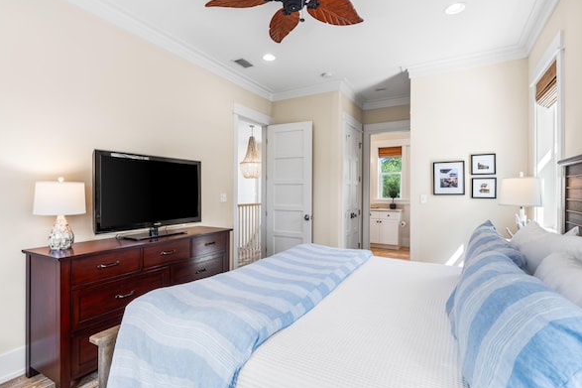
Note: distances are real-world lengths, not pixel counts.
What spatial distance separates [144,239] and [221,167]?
5.04ft

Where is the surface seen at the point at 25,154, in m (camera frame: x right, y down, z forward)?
(-1.85, -0.28, 2.10)

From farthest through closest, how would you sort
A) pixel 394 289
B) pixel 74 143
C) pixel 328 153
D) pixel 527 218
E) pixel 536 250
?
pixel 328 153, pixel 527 218, pixel 74 143, pixel 394 289, pixel 536 250

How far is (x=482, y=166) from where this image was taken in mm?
3433

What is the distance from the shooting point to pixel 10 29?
2028 mm

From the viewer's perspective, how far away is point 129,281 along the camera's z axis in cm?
224

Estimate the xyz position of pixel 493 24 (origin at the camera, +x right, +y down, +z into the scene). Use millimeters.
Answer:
(1874, -1571, 2792)

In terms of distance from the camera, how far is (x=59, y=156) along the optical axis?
2.28m

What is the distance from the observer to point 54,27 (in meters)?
2.25

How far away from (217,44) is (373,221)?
4.78 m

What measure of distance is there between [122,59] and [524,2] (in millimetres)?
3472

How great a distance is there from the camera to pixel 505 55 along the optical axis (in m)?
3.28

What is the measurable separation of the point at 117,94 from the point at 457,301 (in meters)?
2.95

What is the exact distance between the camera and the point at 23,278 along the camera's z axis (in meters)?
2.10

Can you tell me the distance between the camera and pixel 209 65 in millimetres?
3562

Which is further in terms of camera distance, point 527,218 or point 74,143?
point 527,218

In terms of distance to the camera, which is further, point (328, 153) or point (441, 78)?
point (328, 153)

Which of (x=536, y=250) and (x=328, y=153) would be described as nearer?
(x=536, y=250)

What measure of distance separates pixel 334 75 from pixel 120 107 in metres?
2.63

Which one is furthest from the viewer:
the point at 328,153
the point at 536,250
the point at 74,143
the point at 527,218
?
the point at 328,153

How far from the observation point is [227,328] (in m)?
1.13

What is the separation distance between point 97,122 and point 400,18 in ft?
9.12

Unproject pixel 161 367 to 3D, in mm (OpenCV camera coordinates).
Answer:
(-499, 666, 1164)
